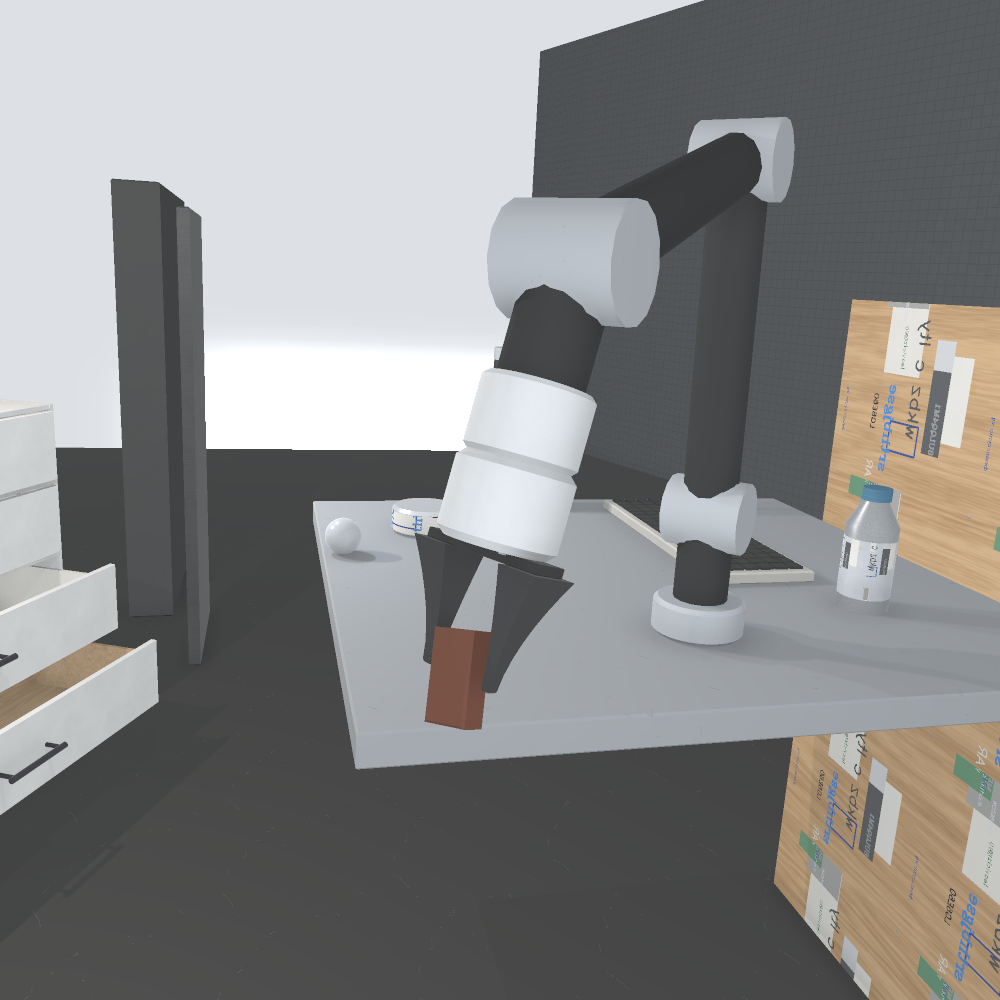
Between the block near x=457, y=678 and the ball near x=343, y=535, the greater distance from the camera belongs to the ball.
The bottle near x=868, y=554 appears at a camera distance of 0.973 meters.
The range from the camera to point x=251, y=579 is 3.244 meters.
Measured point to point, the can near x=415, y=516 and the block near x=457, y=678 are 0.675 meters apart.
The range from the camera to the can near x=415, y=516 is 1.173 meters.
Point x=739, y=191 is at a depth of 0.717 meters.
From the viewpoint of this photo, point x=884, y=599 is 0.986 meters away.
From the camera's viewpoint, the farther of point x=891, y=262 and point x=751, y=979 is point x=891, y=262.
